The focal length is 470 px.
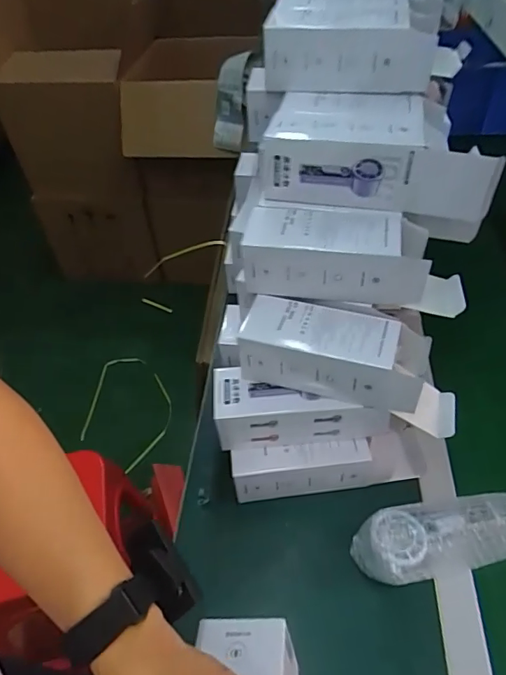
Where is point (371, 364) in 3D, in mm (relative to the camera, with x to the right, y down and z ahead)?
(115, 26, 460)

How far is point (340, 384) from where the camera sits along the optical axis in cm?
49.9

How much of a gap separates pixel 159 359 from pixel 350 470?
1268 millimetres

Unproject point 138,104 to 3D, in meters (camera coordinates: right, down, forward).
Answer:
(-0.371, -0.753, 1.533)

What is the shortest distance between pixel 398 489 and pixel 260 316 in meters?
0.284

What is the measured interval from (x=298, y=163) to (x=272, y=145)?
1.31 inches

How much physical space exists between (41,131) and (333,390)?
162.9 cm

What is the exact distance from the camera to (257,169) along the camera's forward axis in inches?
28.81

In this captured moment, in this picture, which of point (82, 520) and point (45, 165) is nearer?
point (82, 520)

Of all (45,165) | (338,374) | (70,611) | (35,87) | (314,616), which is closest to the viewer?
(70,611)

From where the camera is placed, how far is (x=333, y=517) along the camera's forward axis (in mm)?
587

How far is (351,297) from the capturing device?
1.688 feet

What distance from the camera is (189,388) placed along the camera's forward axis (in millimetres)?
1669

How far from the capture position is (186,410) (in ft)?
5.378

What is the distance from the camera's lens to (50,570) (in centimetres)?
31.3

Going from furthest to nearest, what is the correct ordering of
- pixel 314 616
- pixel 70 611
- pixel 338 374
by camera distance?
pixel 314 616 > pixel 338 374 > pixel 70 611

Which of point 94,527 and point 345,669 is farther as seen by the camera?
point 345,669

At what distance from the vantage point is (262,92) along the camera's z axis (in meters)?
0.602

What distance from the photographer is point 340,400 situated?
1.684 ft

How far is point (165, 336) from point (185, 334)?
8.2 centimetres

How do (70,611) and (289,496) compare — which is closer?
(70,611)

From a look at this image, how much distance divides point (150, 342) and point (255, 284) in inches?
51.48

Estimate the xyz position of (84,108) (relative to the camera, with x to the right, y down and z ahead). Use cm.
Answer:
(-54.7, -74.2, 153.7)
